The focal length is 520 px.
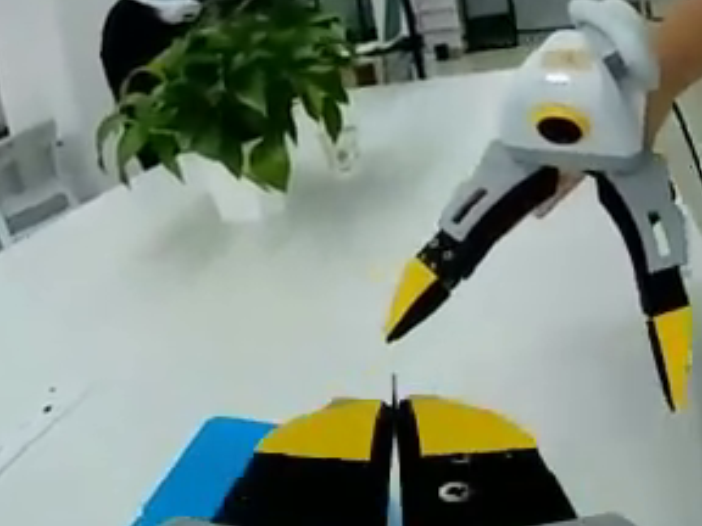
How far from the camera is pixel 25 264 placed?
0.809 meters

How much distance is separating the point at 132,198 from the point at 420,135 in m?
0.647

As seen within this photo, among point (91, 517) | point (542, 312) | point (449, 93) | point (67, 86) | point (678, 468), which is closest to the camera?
point (678, 468)

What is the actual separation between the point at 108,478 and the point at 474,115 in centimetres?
106.9

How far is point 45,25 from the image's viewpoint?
2507mm

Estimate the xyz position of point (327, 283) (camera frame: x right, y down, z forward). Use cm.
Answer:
(-2.5, 2.3, 56.6)

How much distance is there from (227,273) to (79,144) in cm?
268.1

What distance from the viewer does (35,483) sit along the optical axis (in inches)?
13.26

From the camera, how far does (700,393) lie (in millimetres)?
294

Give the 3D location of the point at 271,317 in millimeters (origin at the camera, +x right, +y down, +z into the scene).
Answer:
(-81, 58, 527)

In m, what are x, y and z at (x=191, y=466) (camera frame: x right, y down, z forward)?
(-0.099, 0.129, 0.292)

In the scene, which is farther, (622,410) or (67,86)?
(67,86)

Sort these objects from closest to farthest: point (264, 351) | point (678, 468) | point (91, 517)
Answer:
point (678, 468), point (91, 517), point (264, 351)

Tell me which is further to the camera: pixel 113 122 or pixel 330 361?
pixel 113 122

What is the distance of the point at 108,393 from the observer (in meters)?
0.443

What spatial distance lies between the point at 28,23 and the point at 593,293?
3.470m

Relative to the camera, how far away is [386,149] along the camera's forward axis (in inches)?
40.23

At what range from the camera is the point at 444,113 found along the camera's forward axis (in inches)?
48.51

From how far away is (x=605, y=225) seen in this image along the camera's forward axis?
54.3 cm

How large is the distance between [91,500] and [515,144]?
37.8 cm

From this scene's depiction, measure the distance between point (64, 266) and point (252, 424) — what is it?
614mm

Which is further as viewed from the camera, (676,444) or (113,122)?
(113,122)

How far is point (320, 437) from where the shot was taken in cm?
9.8
